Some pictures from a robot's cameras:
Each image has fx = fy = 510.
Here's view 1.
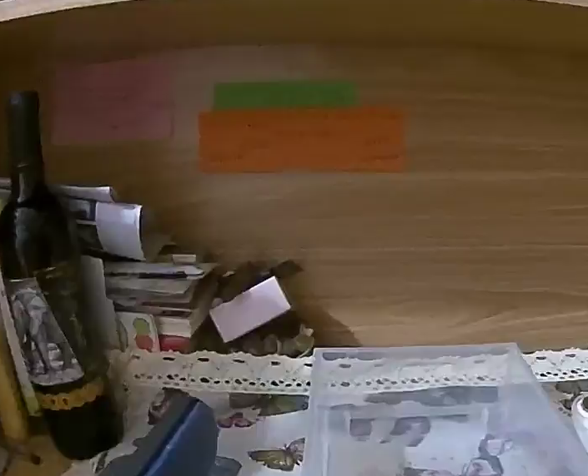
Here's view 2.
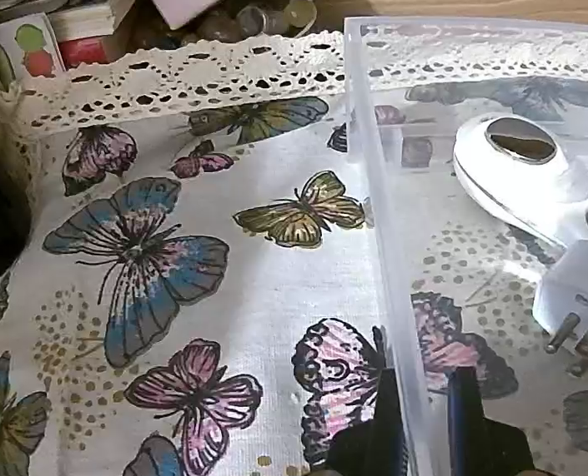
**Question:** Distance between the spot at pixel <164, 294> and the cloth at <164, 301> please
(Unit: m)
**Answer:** Around 0.003 m, point to point.

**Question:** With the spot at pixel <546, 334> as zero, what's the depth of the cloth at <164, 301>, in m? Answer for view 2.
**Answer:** Roughly 0.029 m farther from the camera.

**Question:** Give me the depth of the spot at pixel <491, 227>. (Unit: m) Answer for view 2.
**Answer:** It's 0.213 m away.

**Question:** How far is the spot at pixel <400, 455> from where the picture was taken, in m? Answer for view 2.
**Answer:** 0.087 m, roughly.

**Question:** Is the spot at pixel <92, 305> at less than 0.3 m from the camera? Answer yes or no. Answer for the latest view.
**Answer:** Yes.

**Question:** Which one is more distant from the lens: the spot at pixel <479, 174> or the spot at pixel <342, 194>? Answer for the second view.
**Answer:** The spot at pixel <342, 194> is further away.

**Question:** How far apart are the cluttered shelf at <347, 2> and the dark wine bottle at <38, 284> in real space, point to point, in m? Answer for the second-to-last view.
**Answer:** Estimated: 0.292 m.

